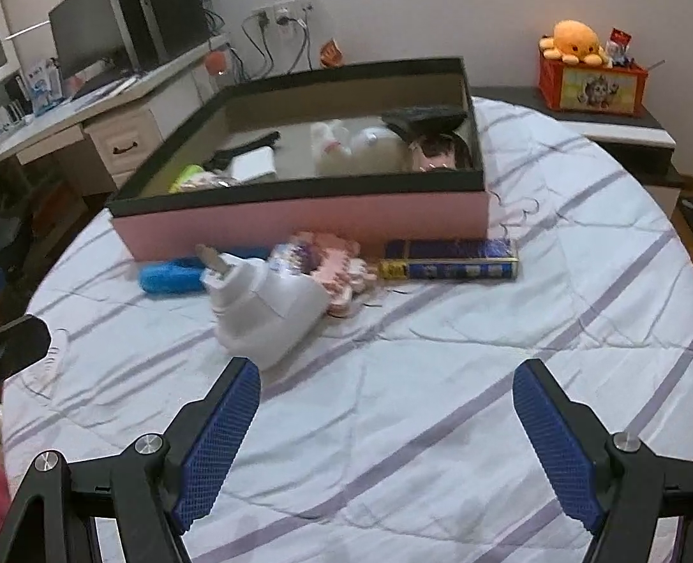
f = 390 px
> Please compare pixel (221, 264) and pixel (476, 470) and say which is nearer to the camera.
pixel (476, 470)
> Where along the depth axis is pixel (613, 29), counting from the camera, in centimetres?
roughly 87.2 cm
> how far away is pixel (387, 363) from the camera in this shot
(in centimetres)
roughly 19.1 cm
